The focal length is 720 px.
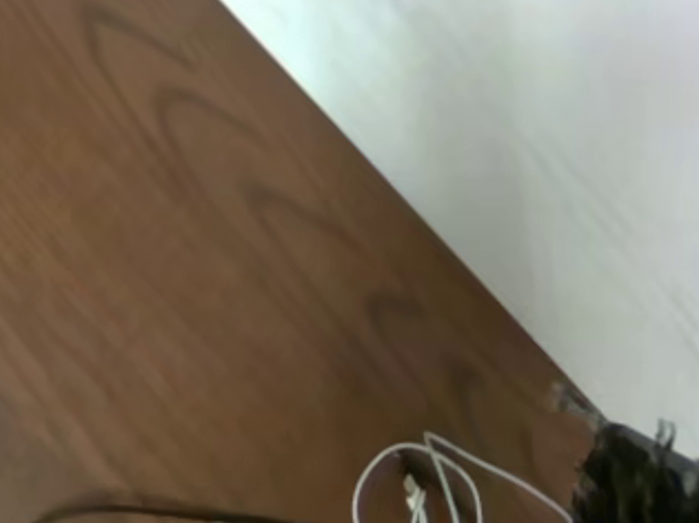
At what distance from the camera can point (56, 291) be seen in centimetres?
48.7

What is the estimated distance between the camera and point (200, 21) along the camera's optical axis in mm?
600

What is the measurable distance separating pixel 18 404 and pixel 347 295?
0.886 feet

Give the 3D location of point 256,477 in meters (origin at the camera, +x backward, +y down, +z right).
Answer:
(-0.526, 0.158, -0.069)

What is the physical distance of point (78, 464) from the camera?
0.467 meters

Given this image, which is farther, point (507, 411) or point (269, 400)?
point (507, 411)

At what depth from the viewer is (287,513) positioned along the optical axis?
1.741 ft

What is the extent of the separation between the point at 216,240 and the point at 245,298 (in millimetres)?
50

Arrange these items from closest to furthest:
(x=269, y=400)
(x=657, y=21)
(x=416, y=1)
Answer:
(x=657, y=21) → (x=416, y=1) → (x=269, y=400)

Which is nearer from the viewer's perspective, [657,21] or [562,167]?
[657,21]

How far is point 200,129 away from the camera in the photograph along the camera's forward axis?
1.884 feet

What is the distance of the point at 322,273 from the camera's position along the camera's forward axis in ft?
1.952

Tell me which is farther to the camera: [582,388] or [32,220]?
[582,388]

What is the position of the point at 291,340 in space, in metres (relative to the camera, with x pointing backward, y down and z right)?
(-0.568, 0.061, -0.047)

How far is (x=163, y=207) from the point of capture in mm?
542

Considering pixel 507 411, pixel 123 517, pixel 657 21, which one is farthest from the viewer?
pixel 507 411

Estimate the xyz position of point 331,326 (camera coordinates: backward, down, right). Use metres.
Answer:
(-0.587, 0.052, -0.017)

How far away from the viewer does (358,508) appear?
0.559 metres

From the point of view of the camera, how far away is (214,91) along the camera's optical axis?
0.590 meters

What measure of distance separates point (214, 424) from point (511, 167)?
0.287m

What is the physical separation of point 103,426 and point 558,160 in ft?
1.193

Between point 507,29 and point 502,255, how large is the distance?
207 mm

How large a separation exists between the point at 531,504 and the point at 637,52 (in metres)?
0.370
